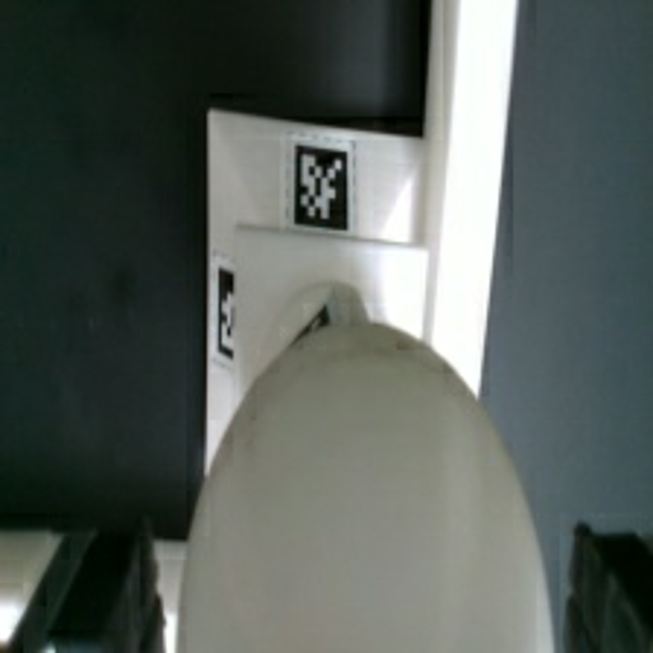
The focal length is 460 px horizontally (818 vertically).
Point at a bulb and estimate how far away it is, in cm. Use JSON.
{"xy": [351, 497], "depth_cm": 6.4}
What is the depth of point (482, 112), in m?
0.157
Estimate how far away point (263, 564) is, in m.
0.063
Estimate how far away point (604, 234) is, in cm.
20.4
